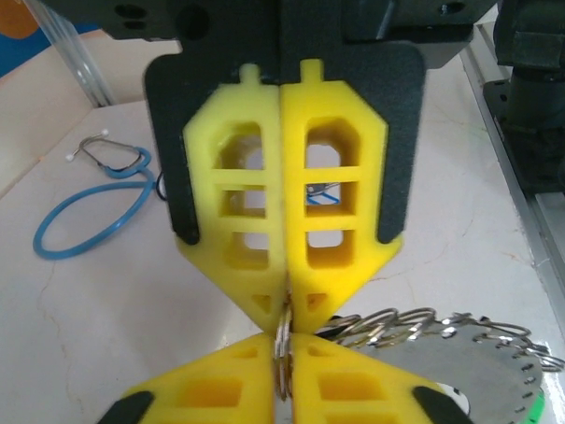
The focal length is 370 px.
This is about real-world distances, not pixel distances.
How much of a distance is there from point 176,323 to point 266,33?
0.980ft

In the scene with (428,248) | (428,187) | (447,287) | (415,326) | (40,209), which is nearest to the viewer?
(415,326)

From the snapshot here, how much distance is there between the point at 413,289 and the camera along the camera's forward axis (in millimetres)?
287

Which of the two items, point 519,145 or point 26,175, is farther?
point 26,175

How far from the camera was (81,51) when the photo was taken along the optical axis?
2.467 ft

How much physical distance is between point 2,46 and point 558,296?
85.5 cm

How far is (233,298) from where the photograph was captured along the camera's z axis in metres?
0.086

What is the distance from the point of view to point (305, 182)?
0.240ft

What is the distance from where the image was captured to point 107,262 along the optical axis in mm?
399

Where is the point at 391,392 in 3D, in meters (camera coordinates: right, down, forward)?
(0.019, 0.031, 0.063)

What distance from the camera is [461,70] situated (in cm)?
50.7

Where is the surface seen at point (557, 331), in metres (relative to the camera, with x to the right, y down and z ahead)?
(0.180, 0.078, 0.239)

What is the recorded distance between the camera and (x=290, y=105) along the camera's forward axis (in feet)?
0.220

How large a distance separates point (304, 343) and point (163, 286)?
300 mm

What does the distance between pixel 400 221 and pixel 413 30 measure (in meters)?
0.056

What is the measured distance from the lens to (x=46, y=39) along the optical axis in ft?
2.346

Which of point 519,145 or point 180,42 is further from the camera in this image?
point 519,145

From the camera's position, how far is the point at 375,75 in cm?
6.4

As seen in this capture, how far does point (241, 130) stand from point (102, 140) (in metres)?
0.639

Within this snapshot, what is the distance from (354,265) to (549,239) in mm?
287

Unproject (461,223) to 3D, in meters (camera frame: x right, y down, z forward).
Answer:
(0.156, 0.010, 0.321)

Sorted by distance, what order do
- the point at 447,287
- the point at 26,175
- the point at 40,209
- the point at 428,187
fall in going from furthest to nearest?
the point at 26,175 > the point at 40,209 > the point at 428,187 > the point at 447,287

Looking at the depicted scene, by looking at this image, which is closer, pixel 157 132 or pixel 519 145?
pixel 157 132
